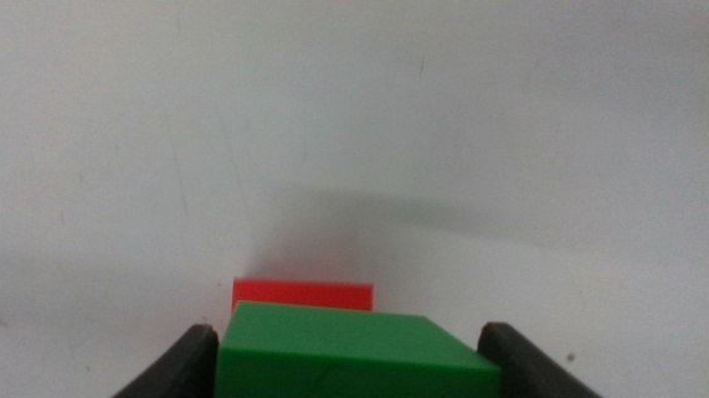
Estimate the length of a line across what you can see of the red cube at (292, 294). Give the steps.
Actual span ≈ 6.0 cm
Opposite edges: (232, 295), (372, 293)
Span in pixels = √((372 - 232)² + (295 - 293)²) = 140 px
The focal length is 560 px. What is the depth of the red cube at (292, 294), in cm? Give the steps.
Distance = focal length × actual span / span in pixels = 560 × 6.0 / 140 = 24.0 cm
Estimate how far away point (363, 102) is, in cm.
25.5
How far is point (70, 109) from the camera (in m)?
0.240
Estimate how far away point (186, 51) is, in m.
0.248
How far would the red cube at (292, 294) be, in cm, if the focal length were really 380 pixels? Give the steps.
Distance = focal length × actual span / span in pixels = 380 × 6.0 / 140 = 16.3 cm
